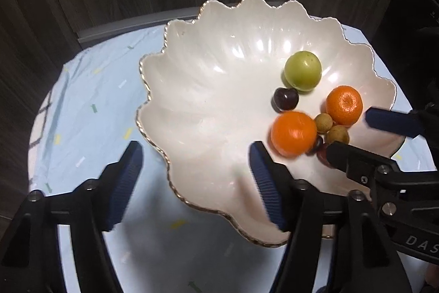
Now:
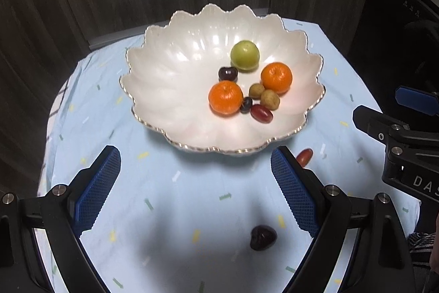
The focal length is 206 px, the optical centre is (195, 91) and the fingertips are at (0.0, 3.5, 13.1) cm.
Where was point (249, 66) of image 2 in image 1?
[308, 86]
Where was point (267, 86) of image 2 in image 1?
[336, 119]
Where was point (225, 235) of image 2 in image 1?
out of view
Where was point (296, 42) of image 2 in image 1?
[363, 59]
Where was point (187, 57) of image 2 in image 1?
[223, 67]
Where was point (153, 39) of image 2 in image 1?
[177, 40]
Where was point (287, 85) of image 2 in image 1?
[357, 118]
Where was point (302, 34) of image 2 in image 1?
[369, 51]
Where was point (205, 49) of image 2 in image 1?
[246, 57]
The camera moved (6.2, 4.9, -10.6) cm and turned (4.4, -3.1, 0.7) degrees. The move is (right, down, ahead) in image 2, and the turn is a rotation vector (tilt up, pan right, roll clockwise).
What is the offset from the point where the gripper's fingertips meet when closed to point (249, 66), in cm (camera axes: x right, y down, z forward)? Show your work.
In image 1: (308, 86)
Lens distortion: too large to triangulate
Estimated depth ~ 31.4 cm
Right of the camera ~ 8.4 cm
Down from the camera ~ -4.1 cm
From the fingertips = (right, down, depth) - fingertips = (8.4, -4.1, 31.4) - (0.0, 3.5, 13.1) = (8.4, -7.6, 18.3) cm
Between the fingers? no
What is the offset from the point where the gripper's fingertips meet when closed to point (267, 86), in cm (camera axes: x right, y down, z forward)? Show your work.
In image 1: (336, 119)
Lens distortion: too large to triangulate
Estimated depth ~ 27.8 cm
Right of the camera ~ 10.2 cm
Down from the camera ~ -0.7 cm
From the fingertips = (right, down, depth) - fingertips = (10.2, -0.7, 27.8) - (0.0, 3.5, 13.1) = (10.2, -4.2, 14.7) cm
Between the fingers? no
